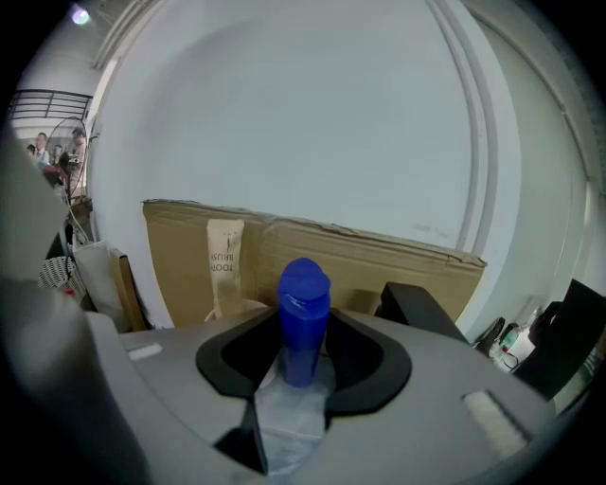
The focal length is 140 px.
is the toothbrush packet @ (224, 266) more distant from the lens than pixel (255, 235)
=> No
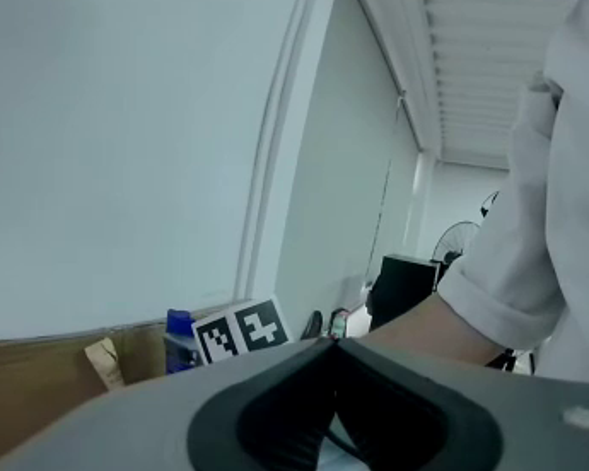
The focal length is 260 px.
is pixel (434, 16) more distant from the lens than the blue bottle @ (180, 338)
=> Yes
